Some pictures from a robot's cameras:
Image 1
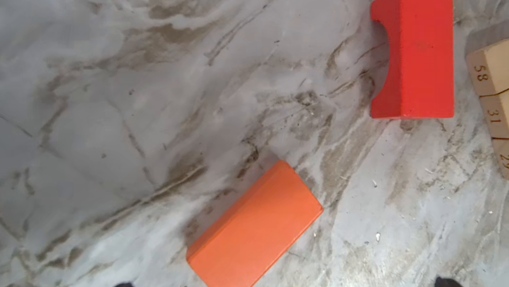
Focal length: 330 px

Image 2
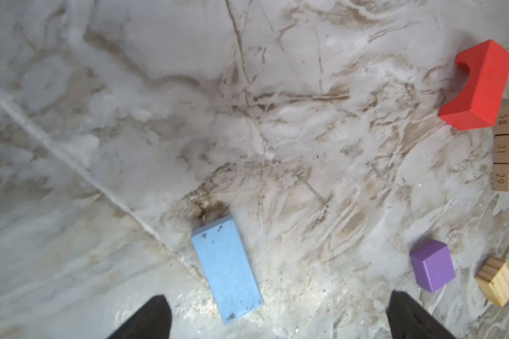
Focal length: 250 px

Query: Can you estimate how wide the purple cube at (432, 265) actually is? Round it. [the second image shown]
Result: Approx. 3 cm
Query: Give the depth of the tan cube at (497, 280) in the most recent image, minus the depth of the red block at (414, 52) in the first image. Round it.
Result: 8 cm
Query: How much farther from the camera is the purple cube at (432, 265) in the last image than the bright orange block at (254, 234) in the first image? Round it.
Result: 6 cm
